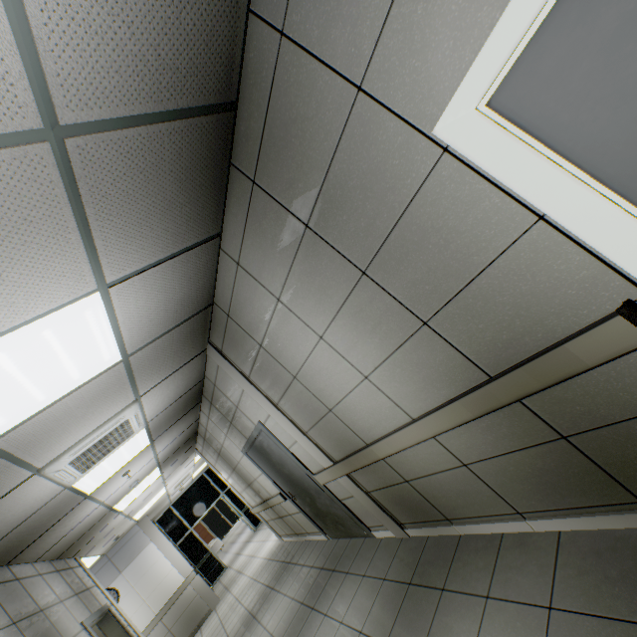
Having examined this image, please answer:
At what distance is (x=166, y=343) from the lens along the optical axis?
3.23 meters

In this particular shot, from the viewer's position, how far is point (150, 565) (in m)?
9.16

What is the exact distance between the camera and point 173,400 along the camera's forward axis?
457 cm

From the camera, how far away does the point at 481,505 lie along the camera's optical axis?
256 centimetres

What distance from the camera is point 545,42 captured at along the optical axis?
104 cm

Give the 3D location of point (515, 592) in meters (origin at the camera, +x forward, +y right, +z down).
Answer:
(2.10, 1.30, 1.81)

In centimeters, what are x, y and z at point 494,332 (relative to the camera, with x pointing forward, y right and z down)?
(170, 94, 8)

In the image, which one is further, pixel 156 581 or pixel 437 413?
pixel 156 581

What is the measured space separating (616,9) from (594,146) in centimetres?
36

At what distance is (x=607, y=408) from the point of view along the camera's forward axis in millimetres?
1560

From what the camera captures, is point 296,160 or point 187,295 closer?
point 296,160

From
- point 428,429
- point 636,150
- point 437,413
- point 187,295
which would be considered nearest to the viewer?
point 636,150

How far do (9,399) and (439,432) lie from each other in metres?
2.91

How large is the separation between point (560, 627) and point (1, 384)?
351cm

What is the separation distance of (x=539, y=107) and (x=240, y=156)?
1663 millimetres

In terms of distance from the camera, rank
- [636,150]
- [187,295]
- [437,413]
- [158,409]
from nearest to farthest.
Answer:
[636,150]
[437,413]
[187,295]
[158,409]

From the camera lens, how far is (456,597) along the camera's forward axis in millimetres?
2463

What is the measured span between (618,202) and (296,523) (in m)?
7.21

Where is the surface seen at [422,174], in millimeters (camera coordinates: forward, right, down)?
(1493, 488, -674)

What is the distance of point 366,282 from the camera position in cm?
204

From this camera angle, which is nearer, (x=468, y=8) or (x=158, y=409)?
(x=468, y=8)

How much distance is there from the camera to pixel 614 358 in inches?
54.2

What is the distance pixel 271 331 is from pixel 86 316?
1455mm
